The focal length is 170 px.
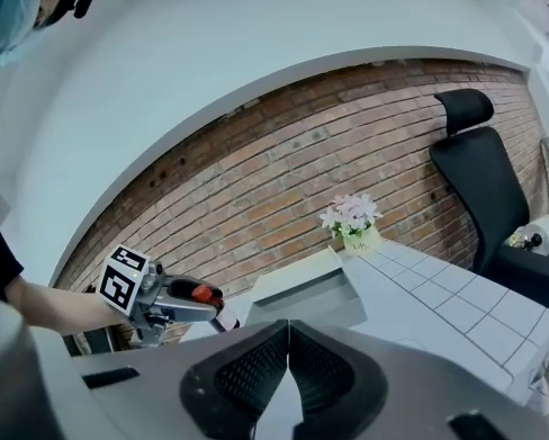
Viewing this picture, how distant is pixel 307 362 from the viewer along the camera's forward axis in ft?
0.223

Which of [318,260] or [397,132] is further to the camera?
[397,132]

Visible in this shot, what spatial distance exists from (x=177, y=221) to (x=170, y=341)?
2.377ft

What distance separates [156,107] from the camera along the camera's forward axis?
21.33 inches

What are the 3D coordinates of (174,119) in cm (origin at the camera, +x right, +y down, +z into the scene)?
(-35.9, -36.7, 53.7)

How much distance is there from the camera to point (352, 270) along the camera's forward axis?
44.3 cm

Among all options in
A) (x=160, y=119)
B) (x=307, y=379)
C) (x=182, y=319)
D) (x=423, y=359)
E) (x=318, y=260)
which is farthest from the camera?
(x=160, y=119)

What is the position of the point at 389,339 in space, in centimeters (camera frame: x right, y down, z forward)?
(17.1, 17.4, 18.3)

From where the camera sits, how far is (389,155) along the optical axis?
0.591m

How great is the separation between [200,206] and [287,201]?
36.0cm

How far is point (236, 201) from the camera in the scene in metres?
0.673

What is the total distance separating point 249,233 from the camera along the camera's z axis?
0.674 m

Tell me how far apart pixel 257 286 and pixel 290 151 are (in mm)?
499

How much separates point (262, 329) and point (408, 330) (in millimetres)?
250

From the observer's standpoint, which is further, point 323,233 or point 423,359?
point 323,233

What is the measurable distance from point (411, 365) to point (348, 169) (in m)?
0.673

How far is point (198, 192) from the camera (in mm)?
690

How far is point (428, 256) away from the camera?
1.012ft

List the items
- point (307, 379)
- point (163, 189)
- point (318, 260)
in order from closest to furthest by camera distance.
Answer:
point (307, 379) < point (318, 260) < point (163, 189)

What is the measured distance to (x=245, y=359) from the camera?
0.055 m

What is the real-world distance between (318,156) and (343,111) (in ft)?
0.733

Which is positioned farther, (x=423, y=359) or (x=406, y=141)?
(x=406, y=141)

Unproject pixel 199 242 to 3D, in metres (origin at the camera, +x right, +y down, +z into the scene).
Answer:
(-0.324, 0.092, 0.703)
